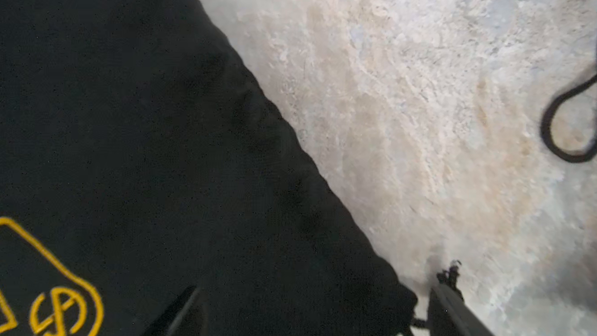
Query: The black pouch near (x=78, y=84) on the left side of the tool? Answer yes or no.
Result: yes
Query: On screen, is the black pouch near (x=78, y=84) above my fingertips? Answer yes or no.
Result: yes
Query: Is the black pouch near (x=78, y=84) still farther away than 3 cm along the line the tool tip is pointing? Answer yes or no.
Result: yes
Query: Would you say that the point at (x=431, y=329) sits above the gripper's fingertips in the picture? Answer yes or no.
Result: no
